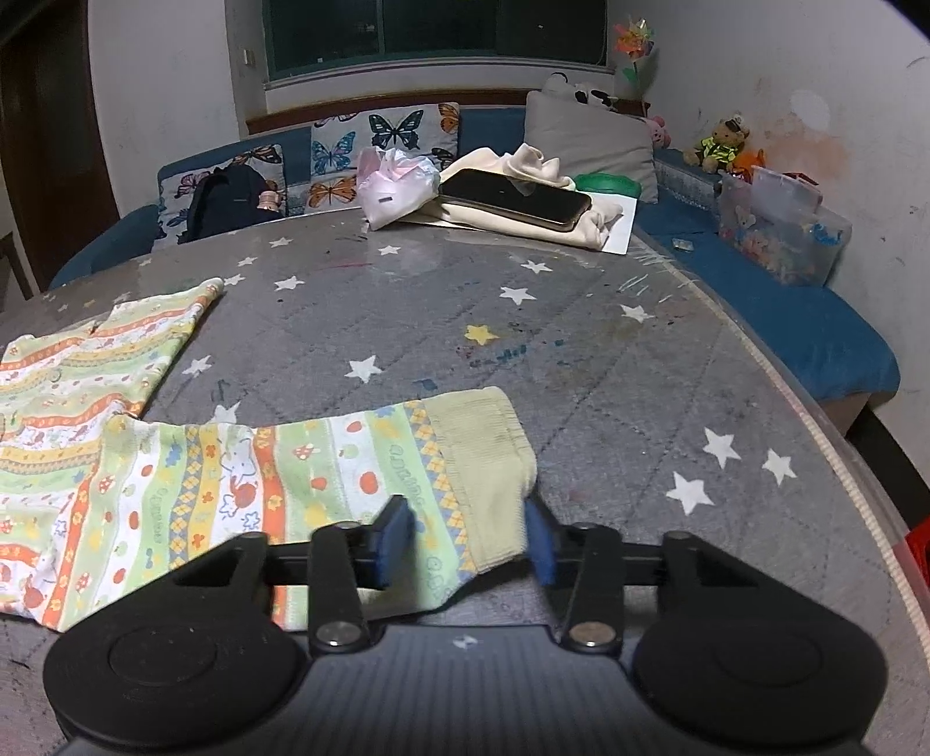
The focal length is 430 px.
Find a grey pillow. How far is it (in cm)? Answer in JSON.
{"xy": [593, 140], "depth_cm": 150.0}
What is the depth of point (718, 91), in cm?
124.4
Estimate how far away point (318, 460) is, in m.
0.181
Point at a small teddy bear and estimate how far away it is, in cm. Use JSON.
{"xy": [724, 143], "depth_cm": 127.0}
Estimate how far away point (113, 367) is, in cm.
26.9
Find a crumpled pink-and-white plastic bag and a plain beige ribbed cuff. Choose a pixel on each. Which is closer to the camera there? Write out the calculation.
Crumpled pink-and-white plastic bag: pixel (396, 181), depth ~ 40.2 cm
Plain beige ribbed cuff: pixel (486, 460), depth ~ 17.9 cm
Depths: 17.9 < 40.2
Answer: plain beige ribbed cuff
